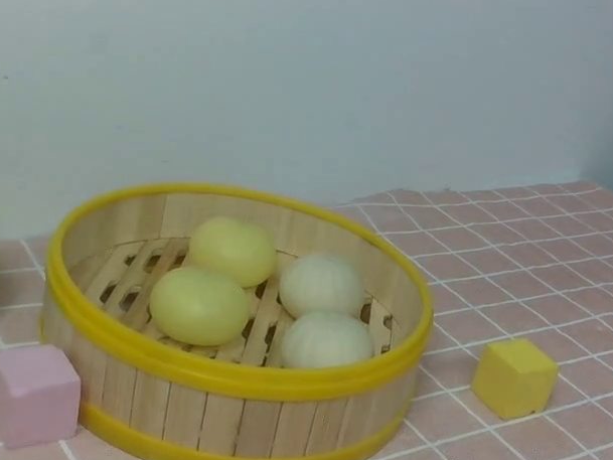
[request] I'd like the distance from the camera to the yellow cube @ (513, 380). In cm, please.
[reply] 55.0 cm.
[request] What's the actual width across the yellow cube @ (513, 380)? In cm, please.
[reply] 5.1 cm.
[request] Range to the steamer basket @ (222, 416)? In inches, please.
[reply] 17.1 in.
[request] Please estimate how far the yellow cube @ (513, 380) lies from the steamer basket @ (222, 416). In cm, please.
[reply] 20.2 cm.
